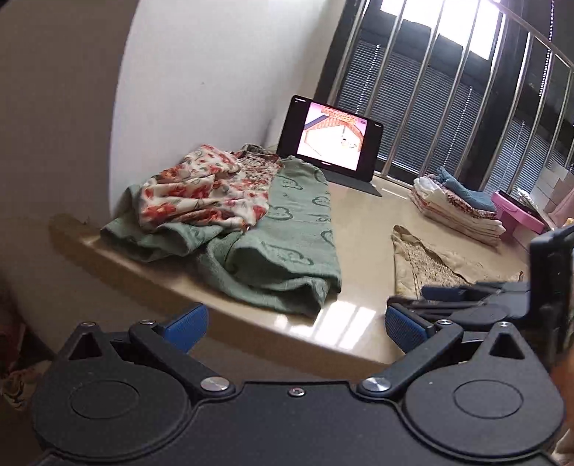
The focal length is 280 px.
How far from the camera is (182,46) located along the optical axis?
0.24 meters

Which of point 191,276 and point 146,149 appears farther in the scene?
point 146,149

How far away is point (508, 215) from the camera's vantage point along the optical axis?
0.71 meters

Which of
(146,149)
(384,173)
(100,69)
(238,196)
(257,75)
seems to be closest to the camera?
(100,69)

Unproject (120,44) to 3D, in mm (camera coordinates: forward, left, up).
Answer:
(167, 149, 167)

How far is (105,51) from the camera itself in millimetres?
169

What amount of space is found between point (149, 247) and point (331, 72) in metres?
0.89

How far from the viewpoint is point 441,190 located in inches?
24.29

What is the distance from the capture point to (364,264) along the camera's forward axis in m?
0.35

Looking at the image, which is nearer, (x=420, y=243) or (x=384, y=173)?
(x=420, y=243)

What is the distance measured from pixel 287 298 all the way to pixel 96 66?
289 millimetres

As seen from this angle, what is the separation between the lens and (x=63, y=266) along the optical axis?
0.803 ft

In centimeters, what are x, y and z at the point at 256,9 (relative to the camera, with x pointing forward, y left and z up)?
(34.8, 5.5, 37.5)

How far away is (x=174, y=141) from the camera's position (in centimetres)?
32.0

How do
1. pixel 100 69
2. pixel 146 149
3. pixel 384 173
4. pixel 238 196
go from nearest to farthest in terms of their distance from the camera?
pixel 100 69 < pixel 146 149 < pixel 238 196 < pixel 384 173

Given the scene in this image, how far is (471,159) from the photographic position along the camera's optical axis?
87.1 cm

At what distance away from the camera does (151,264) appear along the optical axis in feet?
0.77

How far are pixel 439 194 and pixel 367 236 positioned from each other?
0.33m

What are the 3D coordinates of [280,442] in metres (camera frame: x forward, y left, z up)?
(0.043, 0.002, -0.041)

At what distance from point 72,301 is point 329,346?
30.9 centimetres

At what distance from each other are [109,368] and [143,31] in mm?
267

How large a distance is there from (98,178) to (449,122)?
103.7 cm
